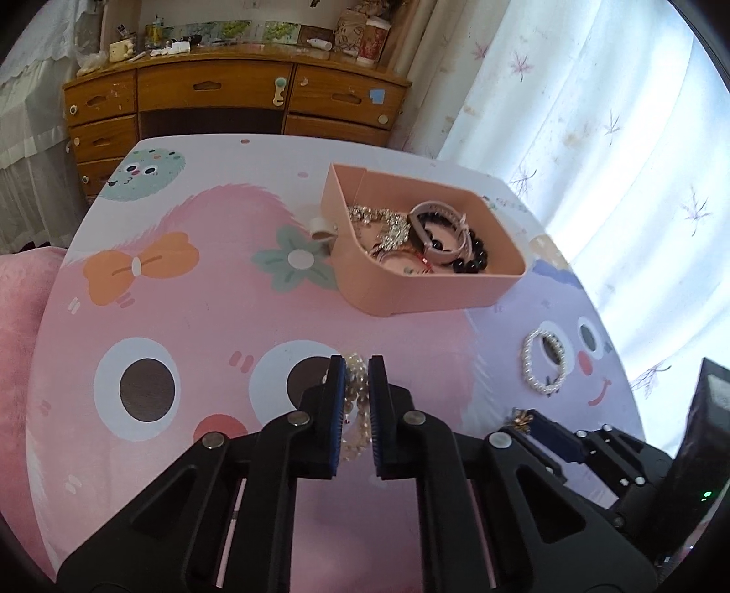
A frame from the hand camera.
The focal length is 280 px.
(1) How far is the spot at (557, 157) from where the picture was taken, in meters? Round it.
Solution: 0.36
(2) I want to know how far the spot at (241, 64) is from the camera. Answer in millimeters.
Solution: 540
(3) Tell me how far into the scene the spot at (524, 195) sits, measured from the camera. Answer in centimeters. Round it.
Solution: 47
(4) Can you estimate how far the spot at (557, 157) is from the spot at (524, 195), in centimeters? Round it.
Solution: 12
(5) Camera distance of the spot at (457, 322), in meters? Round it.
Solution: 0.23
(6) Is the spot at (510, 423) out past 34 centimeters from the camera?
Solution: No
